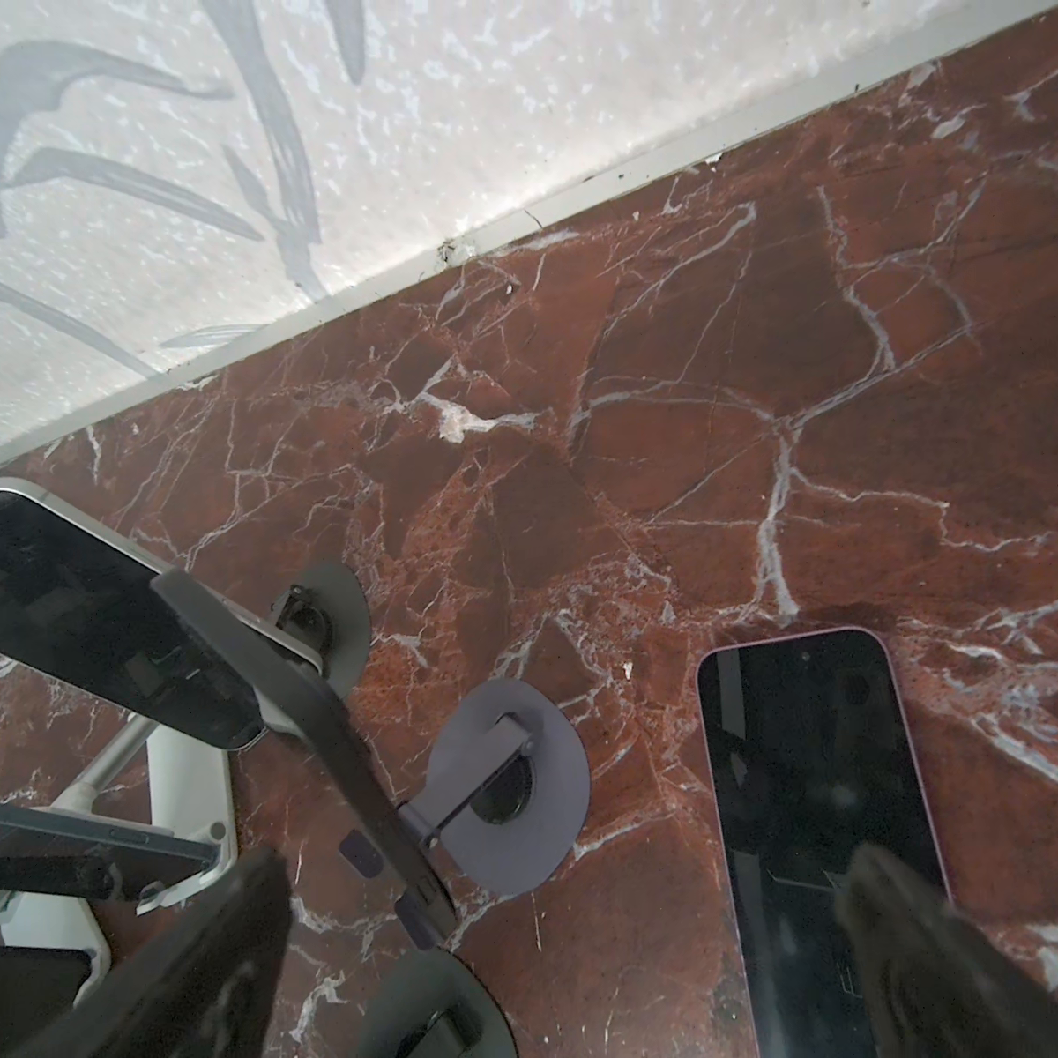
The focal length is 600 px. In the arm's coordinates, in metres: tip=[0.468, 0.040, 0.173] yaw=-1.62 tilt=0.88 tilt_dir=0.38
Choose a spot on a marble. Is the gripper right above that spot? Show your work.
Marble: at (1019, 412)
Spot straight below the gripper: (745, 799)
Offset right in the image ~ 0.111 m
Offset up in the image ~ 0.130 m
Image right, in the arm's axes = (cos(yaw), sin(yaw)) = (cos(-1.62), sin(-1.62)) = (-0.049, -0.999)
Image up, in the arm's axes = (-sin(yaw), cos(yaw)) = (0.999, -0.049)
Move = offset right * image right + offset up * image up = 0.111 * (-0.049, -0.999) + 0.130 * (0.999, -0.049) = (0.124, -0.117) m
Goal = tip + move = (0.468, 0.040) + (0.124, -0.117) = (0.592, -0.077) m
Distance to move = sqrt(0.124**2 + (-0.117)**2) = 0.170 m
Lined up (within 0.02 m)? 0.170 >= 0.02, so no
